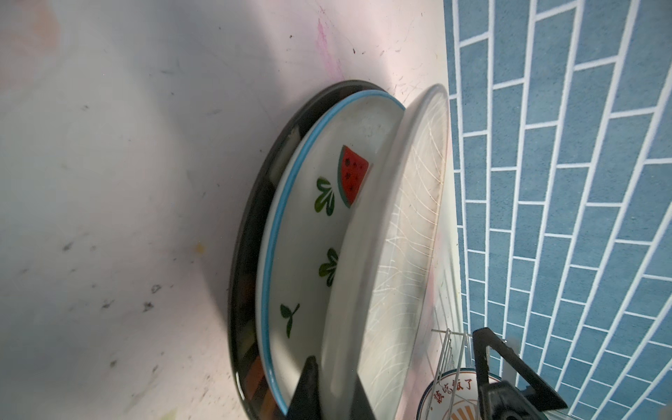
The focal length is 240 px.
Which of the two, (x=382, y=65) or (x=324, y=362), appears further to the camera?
(x=382, y=65)

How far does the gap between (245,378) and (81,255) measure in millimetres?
70

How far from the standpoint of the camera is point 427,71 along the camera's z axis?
0.922 feet

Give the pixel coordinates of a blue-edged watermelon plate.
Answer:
(309, 236)

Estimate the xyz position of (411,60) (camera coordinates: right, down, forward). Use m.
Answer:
(0.088, -0.165, 0.246)

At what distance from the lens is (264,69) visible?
0.383ft

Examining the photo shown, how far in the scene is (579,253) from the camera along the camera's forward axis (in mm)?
408

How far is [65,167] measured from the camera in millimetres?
70

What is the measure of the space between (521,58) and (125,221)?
448 mm

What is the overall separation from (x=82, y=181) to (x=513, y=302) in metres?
0.72

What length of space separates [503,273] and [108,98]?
0.65 meters

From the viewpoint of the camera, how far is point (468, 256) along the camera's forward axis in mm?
543

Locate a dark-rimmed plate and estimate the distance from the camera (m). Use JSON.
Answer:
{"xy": [246, 261], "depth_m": 0.090}

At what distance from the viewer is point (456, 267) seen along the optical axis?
0.51 meters

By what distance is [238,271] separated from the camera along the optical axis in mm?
88

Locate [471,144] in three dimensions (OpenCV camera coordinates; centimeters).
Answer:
(24.7, -13.7, 40.2)

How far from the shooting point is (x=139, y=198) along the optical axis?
84mm

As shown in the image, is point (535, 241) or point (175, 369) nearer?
point (175, 369)

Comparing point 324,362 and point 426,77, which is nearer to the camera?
point 324,362
